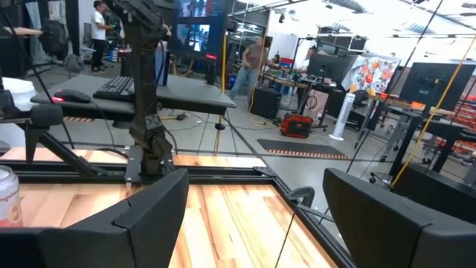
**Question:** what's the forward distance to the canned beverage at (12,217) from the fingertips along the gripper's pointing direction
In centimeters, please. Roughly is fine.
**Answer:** 19 centimeters in the pointing direction.

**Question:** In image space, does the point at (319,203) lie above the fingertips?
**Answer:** No.

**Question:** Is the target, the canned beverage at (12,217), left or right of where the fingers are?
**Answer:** Left, judging by the image.

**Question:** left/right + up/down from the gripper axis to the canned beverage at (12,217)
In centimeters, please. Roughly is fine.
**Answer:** The gripper should go 34 centimeters left and 18 centimeters down.

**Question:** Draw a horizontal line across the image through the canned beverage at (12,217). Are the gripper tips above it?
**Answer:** Yes.

